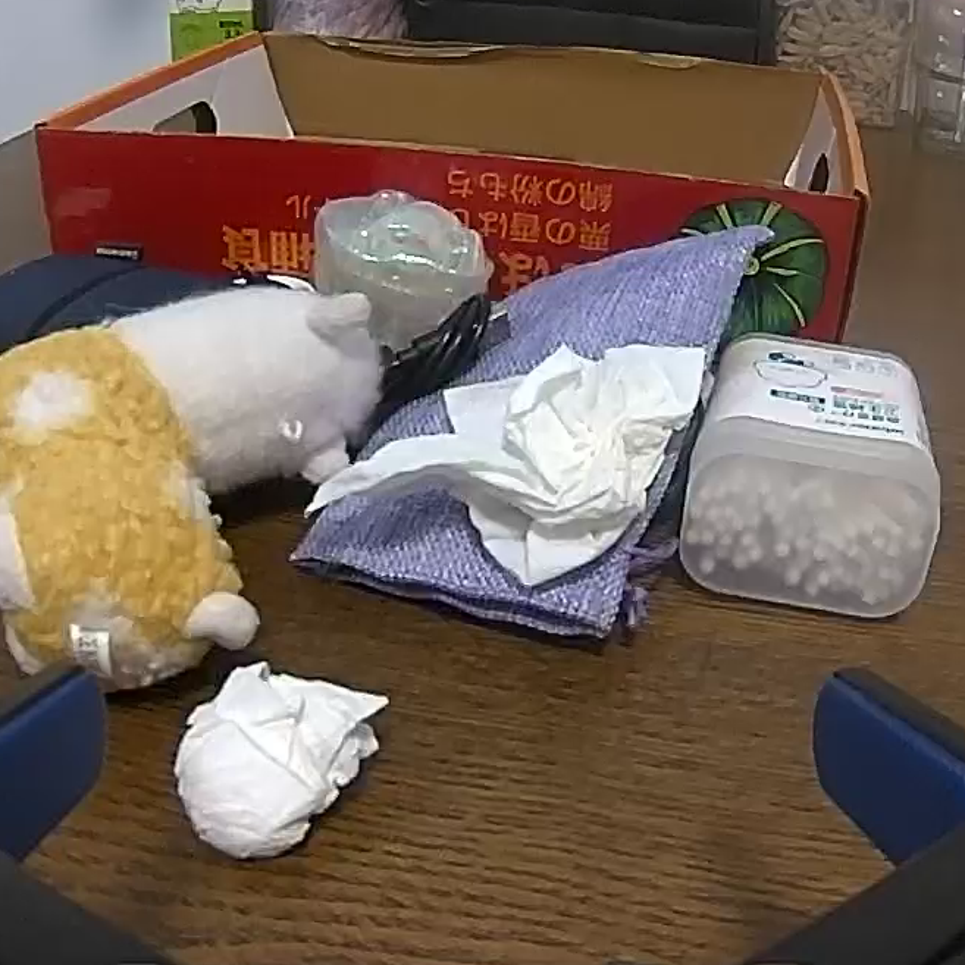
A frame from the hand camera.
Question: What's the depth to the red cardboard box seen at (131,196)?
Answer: Somewhere near 43.1 centimeters.

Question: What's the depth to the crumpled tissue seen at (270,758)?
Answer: Somewhere near 20.8 centimeters.

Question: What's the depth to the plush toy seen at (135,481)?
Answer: Somewhere near 24.1 centimeters.

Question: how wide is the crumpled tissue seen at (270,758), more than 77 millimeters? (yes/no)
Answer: No

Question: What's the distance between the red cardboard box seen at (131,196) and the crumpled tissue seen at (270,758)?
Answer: About 29.1 centimeters apart.

